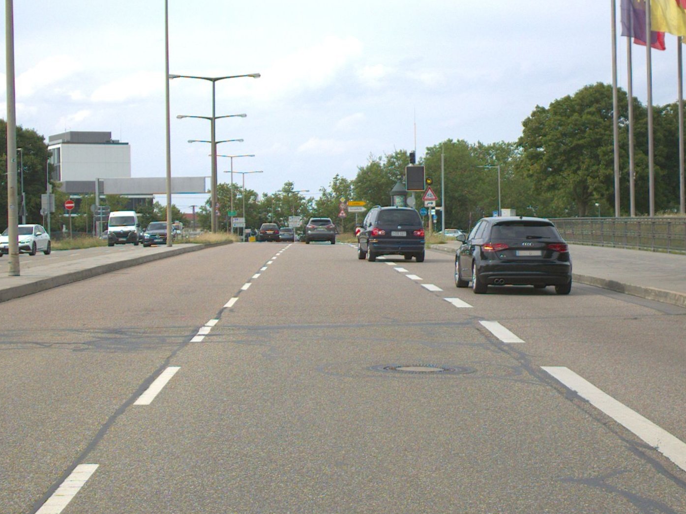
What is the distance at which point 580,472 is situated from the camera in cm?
979

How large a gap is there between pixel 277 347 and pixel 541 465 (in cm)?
821

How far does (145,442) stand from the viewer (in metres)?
10.9

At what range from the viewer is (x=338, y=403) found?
42.9ft

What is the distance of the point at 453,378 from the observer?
15.1 metres

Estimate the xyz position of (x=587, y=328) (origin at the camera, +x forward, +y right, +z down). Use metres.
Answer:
(20.93, 3.03, 0.89)

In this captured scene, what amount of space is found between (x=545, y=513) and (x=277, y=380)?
21.3ft

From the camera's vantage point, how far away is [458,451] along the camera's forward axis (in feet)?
34.4

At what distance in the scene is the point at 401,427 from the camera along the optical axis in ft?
38.1

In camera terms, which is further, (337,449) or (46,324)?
(46,324)

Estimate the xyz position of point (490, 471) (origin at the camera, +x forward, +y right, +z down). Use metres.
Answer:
(9.84, 0.86, 1.24)

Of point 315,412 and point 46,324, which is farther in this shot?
point 46,324

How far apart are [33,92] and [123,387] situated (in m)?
19.1

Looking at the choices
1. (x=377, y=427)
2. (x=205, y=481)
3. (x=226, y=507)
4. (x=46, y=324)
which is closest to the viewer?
(x=226, y=507)

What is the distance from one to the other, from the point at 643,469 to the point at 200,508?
114 inches

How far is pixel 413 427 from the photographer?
38.2 feet

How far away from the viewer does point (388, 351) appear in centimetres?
1768

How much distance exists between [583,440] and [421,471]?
1728mm

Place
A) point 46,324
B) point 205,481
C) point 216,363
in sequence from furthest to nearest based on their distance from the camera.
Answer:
1. point 46,324
2. point 216,363
3. point 205,481

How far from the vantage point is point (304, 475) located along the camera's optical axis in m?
9.61

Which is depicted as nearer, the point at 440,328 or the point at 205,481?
the point at 205,481

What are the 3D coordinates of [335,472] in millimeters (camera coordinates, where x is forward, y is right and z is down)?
(9784, -46, 1242)

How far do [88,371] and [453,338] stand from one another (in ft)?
17.4
